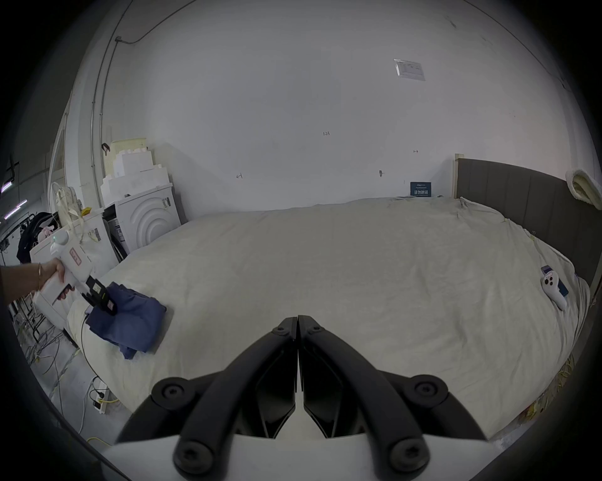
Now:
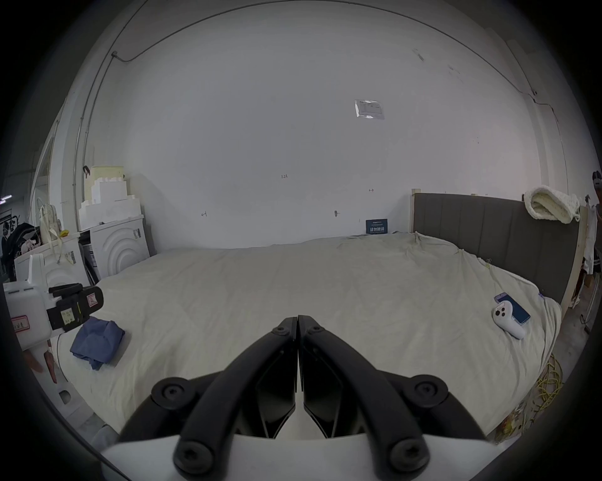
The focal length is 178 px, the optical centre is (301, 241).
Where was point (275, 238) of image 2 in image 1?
[317, 198]
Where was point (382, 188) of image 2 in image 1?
[426, 150]
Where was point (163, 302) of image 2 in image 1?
[207, 266]
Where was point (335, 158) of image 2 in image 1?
[379, 116]
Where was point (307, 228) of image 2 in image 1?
[351, 188]
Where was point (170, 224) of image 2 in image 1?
[202, 190]
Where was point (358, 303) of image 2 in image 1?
[429, 260]
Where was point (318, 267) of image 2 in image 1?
[375, 225]
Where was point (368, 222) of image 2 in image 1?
[412, 184]
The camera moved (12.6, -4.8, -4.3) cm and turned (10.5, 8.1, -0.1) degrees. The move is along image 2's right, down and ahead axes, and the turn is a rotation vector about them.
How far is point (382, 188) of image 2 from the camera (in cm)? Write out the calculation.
Same point in image 1: (426, 150)
Lens distortion: too large to triangulate
Depth by eye ~ 117.6 cm
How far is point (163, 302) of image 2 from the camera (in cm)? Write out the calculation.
Same point in image 1: (207, 266)
Lens distortion: too large to triangulate
Depth by eye ~ 49.6 cm
